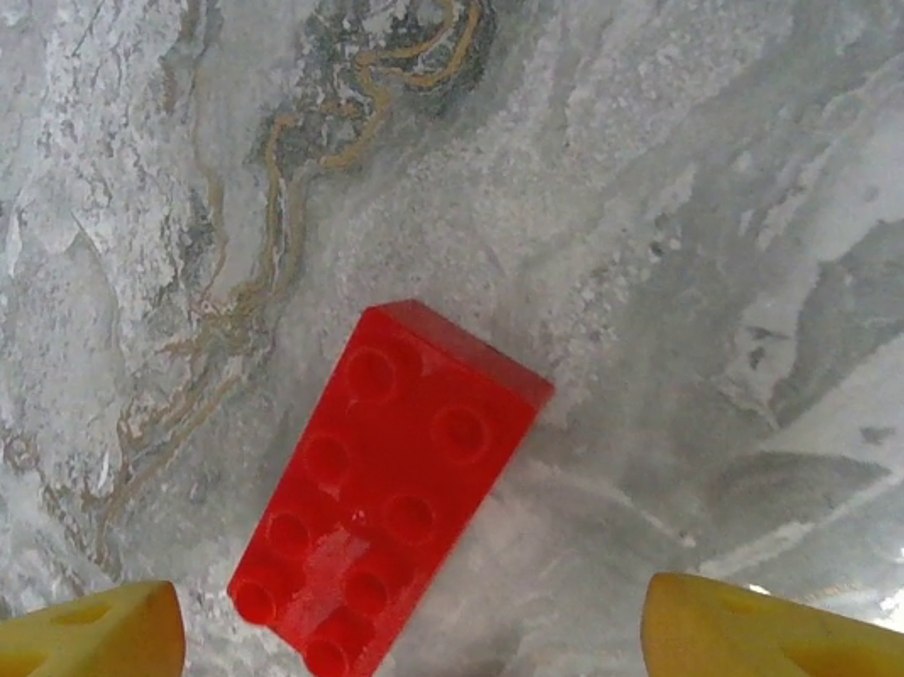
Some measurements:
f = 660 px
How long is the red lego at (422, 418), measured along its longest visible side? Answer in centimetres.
6.5 cm
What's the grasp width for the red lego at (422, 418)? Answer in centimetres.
3.1 cm
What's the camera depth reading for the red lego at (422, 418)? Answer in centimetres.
10.6 cm
